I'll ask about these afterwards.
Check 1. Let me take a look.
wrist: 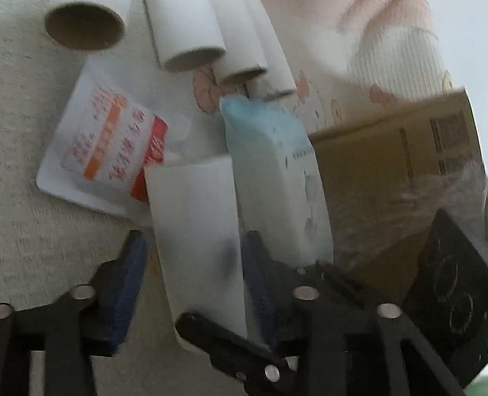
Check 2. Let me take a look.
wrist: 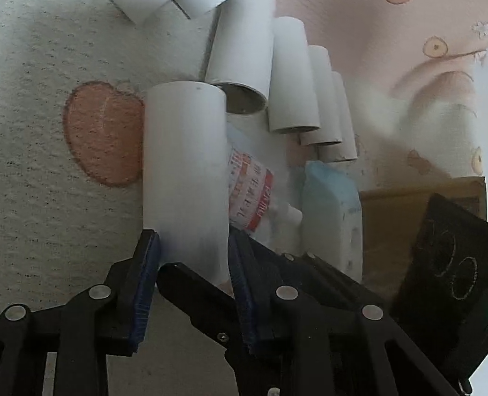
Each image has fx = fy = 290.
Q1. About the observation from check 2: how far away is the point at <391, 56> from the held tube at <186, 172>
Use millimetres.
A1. 490 mm.

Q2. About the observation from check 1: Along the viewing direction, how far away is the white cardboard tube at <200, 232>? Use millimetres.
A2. 125 mm.

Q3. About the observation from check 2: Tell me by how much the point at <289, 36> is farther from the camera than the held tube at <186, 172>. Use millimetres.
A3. 81 mm.

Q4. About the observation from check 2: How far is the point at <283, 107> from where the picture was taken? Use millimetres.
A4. 210 mm.

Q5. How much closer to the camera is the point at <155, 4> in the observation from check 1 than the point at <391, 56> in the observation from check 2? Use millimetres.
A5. 288 mm.

